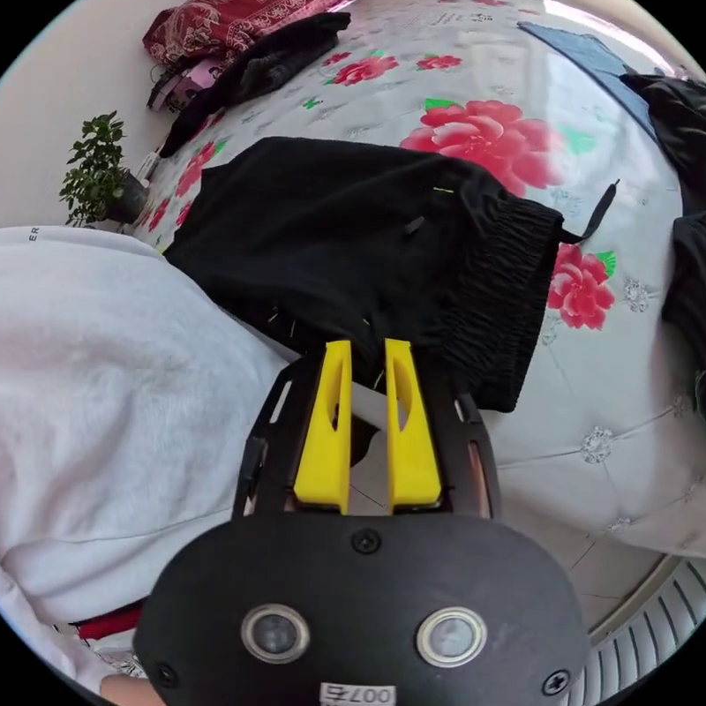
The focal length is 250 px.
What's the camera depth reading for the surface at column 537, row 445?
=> Estimated at 20cm.
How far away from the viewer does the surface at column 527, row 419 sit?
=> 20cm.
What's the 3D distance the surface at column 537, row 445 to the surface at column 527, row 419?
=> Around 3cm.
